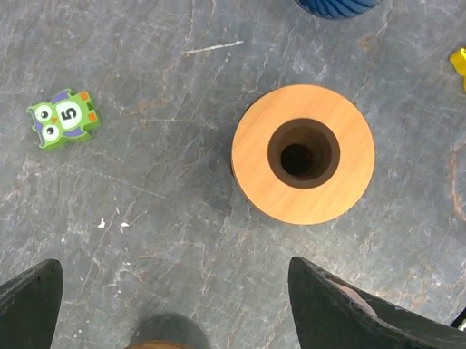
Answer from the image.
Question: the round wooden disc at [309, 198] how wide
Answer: approximately 4.7 in

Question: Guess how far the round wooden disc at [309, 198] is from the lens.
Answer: approximately 12.9 in

